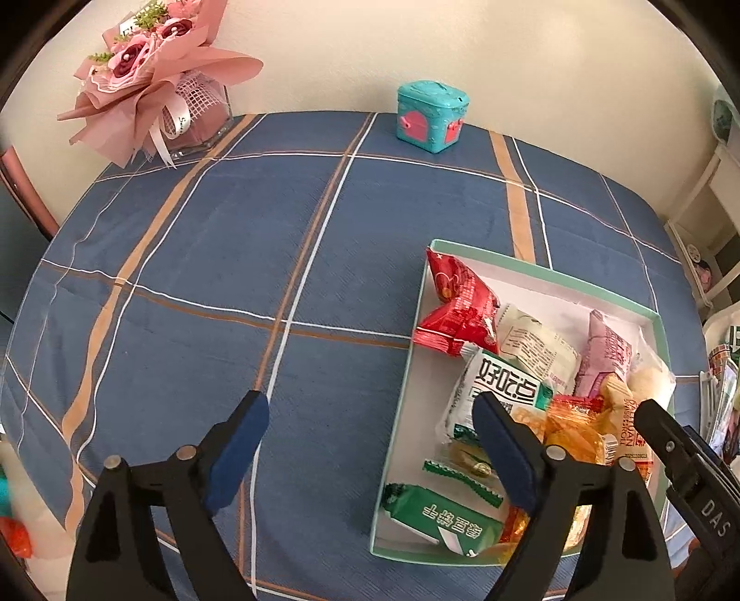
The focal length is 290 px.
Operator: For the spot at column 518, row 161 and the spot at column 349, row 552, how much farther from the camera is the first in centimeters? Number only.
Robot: 18.8
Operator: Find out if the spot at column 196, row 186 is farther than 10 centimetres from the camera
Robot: yes
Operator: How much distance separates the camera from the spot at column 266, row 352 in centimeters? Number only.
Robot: 20.7
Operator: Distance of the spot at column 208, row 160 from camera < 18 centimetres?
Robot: no
